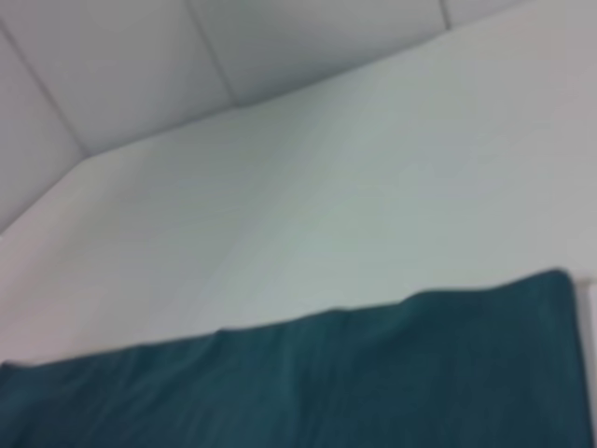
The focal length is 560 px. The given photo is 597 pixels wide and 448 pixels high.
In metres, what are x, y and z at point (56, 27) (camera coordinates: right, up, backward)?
(-0.444, 0.358, -1.025)

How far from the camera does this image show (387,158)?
0.612 m

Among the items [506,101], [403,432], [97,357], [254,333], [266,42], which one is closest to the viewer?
[403,432]

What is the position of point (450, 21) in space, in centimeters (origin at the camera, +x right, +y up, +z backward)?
(22.1, 31.0, -86.3)

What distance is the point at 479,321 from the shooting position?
0.362 meters

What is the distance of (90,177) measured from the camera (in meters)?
1.069

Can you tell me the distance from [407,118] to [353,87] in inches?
8.07

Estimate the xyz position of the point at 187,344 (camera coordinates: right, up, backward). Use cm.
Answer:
(-9.8, -9.9, -47.8)

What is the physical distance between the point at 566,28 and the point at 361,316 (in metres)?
0.503

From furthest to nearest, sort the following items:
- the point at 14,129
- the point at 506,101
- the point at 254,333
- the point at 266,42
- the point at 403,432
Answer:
the point at 14,129, the point at 266,42, the point at 506,101, the point at 254,333, the point at 403,432

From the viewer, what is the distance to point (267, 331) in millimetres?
446

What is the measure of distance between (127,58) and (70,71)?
133 millimetres

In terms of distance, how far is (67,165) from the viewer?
1.161 meters

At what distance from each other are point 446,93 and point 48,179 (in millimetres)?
803

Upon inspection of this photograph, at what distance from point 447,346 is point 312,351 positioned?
98mm

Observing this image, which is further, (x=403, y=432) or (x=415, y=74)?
(x=415, y=74)

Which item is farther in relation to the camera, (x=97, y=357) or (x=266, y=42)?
(x=266, y=42)

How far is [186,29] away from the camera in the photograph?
3.155ft

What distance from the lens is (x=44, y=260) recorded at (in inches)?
31.48

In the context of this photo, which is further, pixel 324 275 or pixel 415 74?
pixel 415 74

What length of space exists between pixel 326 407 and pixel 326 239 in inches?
7.82

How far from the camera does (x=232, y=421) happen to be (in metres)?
0.381

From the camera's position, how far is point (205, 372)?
43.6 centimetres
